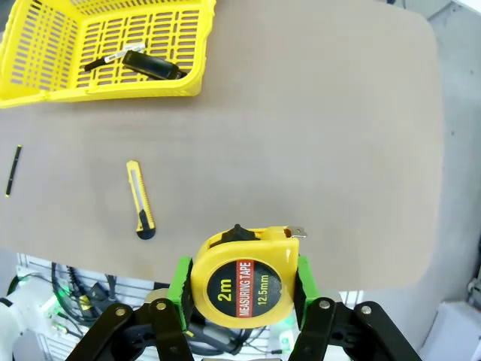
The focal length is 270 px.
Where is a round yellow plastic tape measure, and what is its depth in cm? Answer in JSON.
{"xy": [243, 280], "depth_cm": 12.3}
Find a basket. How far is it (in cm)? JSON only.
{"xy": [52, 37], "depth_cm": 36.8}
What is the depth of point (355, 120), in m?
0.45
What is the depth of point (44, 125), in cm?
47.1
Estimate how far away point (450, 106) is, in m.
1.29
